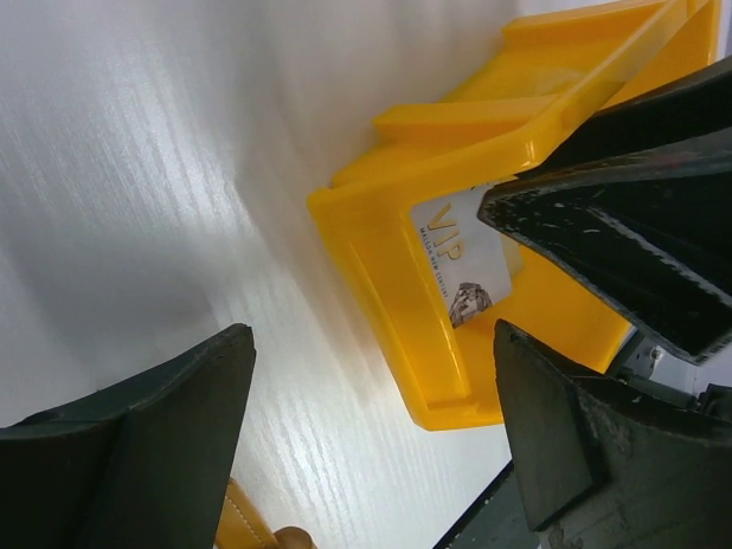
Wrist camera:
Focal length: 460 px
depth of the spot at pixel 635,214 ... 12.9 cm
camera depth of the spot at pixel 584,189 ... 13.3 cm
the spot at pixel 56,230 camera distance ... 11.9 cm
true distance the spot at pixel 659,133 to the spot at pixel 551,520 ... 12.3 cm
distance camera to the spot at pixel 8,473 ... 5.1 cm
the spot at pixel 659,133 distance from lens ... 14.7 cm
